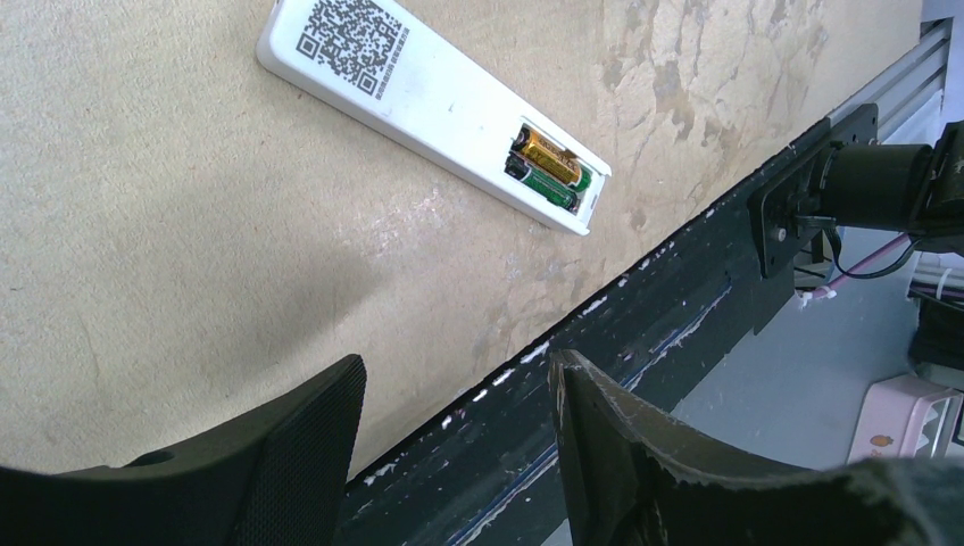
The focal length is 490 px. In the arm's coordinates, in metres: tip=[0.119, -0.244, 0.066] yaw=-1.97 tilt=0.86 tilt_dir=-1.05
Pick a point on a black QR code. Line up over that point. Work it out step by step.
Black QR code: at (352, 36)
Spot straight below the gripper: (383, 314)
Offset right in the picture ≈ -0.018 m
Offset up in the picture ≈ 0.094 m
Picture right, in the arm's axes = (cos(yaw), sin(yaw)) = (cos(-1.97), sin(-1.97)) = (-0.389, -0.921)
Picture up, in the arm's axes = (-sin(yaw), cos(yaw)) = (0.921, -0.389)
Move = offset right × picture right + offset up × picture up = -0.018 × (-0.389, -0.921) + 0.094 × (0.921, -0.389) = (0.094, -0.020) m
Goal = tip + move = (0.119, -0.244) + (0.094, -0.020) = (0.213, -0.264) m
Length of the move = √(0.094² + (-0.020)²) = 0.096 m
Already lined up (within 0.02 m)? 0.096 ≥ 0.02, so no
